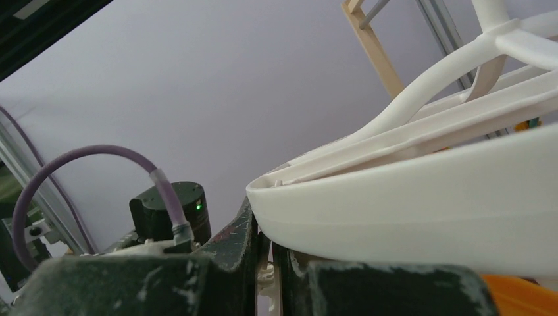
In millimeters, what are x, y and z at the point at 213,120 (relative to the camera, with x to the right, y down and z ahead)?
(-155, -92, 670)

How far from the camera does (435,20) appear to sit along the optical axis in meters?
0.57

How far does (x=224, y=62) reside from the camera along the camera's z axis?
642mm

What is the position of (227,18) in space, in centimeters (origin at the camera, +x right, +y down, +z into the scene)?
(-11.4, -31.2, 62.2)

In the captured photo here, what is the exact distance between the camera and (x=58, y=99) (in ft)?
2.23

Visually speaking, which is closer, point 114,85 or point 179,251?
point 179,251

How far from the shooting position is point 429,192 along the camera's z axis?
0.06m

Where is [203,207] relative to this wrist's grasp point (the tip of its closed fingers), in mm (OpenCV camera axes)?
(-67, 24, 118)

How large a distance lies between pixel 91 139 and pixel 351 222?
794 mm

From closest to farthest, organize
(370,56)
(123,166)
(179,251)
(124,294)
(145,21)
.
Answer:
(124,294), (179,251), (370,56), (145,21), (123,166)

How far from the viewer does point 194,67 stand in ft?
2.13

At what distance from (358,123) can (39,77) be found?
0.77 metres

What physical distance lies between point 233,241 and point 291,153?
592mm

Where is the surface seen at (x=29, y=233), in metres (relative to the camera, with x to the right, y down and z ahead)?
(-0.614, 0.180, 0.691)

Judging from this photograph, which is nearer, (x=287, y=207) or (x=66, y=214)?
(x=287, y=207)

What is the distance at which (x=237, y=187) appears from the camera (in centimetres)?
70.0

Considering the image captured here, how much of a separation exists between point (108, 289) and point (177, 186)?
25.8cm

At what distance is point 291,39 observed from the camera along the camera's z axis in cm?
62.3

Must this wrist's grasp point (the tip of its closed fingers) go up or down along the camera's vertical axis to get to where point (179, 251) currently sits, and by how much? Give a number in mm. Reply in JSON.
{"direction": "down", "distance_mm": 37}

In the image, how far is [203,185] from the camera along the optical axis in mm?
702

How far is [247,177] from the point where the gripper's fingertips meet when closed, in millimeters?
550

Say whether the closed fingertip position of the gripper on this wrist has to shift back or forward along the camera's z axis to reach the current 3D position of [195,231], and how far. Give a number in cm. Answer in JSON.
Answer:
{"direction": "forward", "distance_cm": 10.7}

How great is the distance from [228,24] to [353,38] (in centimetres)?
27.7

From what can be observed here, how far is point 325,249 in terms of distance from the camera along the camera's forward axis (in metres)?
0.07

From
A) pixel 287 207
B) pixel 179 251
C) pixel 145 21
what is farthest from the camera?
pixel 145 21

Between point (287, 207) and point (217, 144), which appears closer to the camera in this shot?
point (287, 207)
